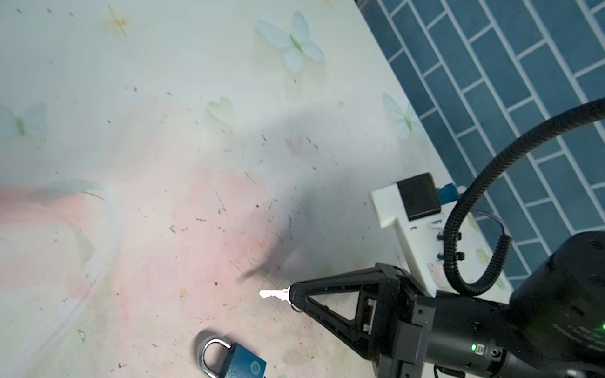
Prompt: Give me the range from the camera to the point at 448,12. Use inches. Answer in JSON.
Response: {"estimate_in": 24.5}

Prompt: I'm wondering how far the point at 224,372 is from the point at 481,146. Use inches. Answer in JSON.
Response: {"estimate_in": 23.4}

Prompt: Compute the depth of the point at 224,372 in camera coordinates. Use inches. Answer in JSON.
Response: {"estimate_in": 9.7}

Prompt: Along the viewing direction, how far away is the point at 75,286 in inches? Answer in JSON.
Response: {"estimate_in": 8.1}

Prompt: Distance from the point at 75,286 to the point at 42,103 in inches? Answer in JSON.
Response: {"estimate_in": 5.9}

